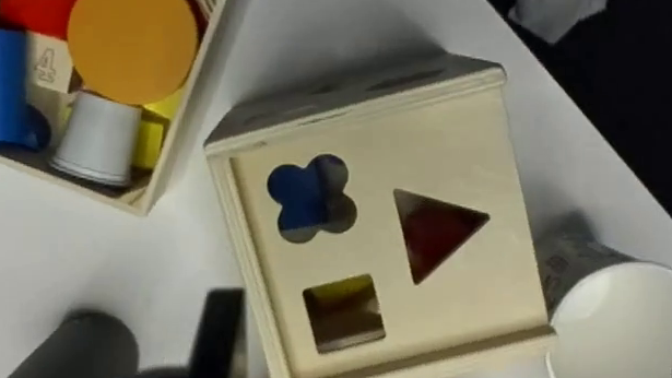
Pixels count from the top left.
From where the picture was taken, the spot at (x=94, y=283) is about 50.7 cm away.
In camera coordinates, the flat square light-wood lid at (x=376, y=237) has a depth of 37.7 cm.
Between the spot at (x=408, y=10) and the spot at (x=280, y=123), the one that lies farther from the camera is the spot at (x=408, y=10).
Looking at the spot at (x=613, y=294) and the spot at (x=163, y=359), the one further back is the spot at (x=163, y=359).
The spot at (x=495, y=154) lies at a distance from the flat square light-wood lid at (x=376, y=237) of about 6.7 cm.
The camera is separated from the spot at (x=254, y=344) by 49.2 cm.
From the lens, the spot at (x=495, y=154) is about 37.7 cm away.
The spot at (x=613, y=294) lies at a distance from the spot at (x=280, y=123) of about 20.6 cm.
